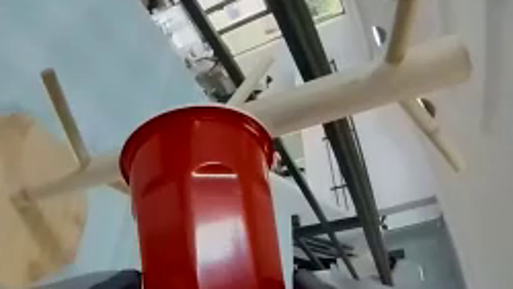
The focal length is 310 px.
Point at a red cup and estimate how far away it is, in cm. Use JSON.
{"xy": [195, 167], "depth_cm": 10.2}
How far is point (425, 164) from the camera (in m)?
5.59
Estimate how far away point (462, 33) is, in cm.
447.1
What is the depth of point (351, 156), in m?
1.04
